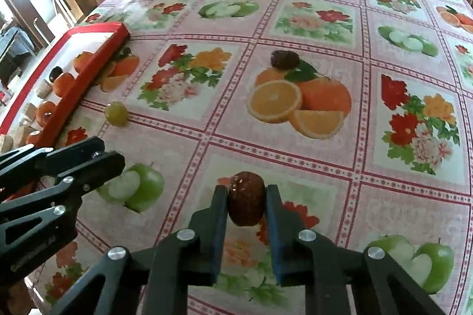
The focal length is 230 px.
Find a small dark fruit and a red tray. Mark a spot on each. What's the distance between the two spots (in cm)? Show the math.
Small dark fruit: at (283, 60), depth: about 19.3 cm
Red tray: at (67, 103), depth: about 21.0 cm
Difference across the image: about 24.9 cm
Depth difference = 21.0 - 19.3 = 1.7 cm
Total distance = sqrt(difference across the image^2 + depth difference^2) = sqrt(24.9^2 + 1.7^2) = 25.0 cm
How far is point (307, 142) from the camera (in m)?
0.166
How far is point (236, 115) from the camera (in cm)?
18.7
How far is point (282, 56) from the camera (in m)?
0.193
